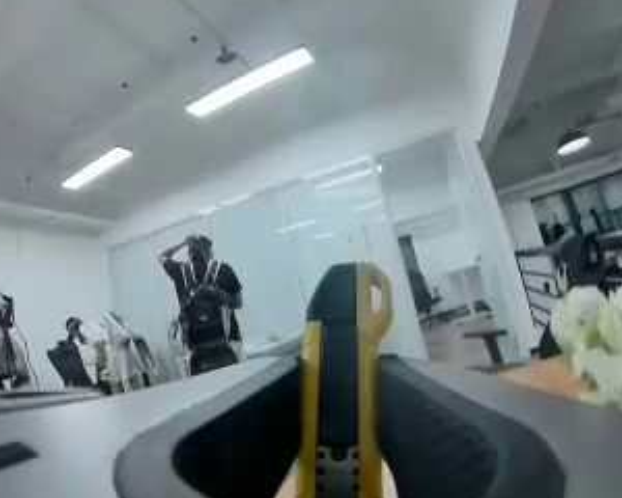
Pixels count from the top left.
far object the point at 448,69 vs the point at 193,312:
the point at 448,69
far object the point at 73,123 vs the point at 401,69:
the point at 73,123
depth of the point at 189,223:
4.24 m
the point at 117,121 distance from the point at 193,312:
3.30 m
